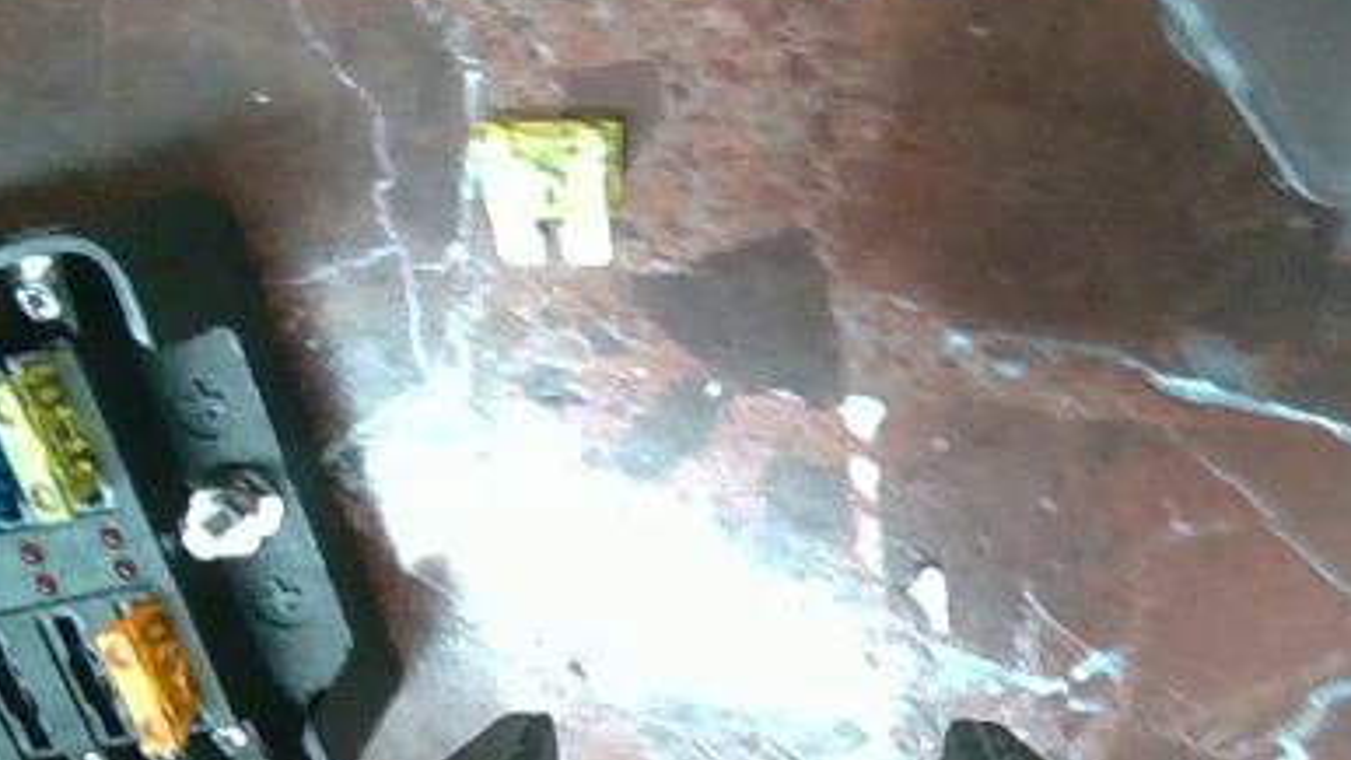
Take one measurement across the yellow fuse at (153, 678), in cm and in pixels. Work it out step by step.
Actual size: about 1.9 cm
Opposite edges: (126, 618), (184, 746)
Size in pixels = sqrt((184 - 126)^2 + (746 - 618)^2) = 141 px
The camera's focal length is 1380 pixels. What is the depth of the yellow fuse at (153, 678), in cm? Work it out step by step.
Distance = focal length * actual size / size in pixels = 1380 * 1.9 / 141 = 18.6 cm
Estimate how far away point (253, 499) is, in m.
0.187
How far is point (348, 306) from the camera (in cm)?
19.3
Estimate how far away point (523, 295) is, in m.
0.191
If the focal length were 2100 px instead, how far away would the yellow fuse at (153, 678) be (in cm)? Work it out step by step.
Distance = focal length * actual size / size in pixels = 2100 * 1.9 / 141 = 28.3 cm
